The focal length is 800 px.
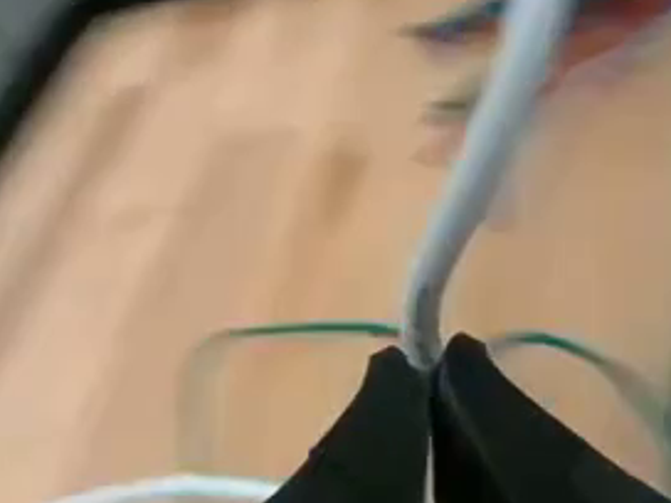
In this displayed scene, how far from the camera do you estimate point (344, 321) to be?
0.852 ft

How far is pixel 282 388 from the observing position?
0.253 metres

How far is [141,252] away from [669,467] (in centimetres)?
21.6

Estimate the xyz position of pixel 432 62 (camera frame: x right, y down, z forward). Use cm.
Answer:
(4.0, -7.7, 32.7)

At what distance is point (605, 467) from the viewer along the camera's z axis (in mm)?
72

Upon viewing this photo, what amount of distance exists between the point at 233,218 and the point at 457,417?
240 millimetres

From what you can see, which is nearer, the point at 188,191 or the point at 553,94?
the point at 553,94

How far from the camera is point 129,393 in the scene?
279 millimetres

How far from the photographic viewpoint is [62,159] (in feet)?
1.314

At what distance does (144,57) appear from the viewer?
1.422ft

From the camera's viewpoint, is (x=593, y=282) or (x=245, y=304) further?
(x=245, y=304)

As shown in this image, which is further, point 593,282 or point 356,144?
point 356,144

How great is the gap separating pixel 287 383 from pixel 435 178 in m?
0.090

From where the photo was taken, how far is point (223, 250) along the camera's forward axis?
30.7cm

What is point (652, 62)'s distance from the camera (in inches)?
10.83

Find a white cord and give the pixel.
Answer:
(509, 80)

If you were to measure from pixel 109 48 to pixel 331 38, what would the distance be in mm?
154

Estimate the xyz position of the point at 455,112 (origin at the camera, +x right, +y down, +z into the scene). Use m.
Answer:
(0.045, -0.053, 0.302)

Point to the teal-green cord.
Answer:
(304, 329)
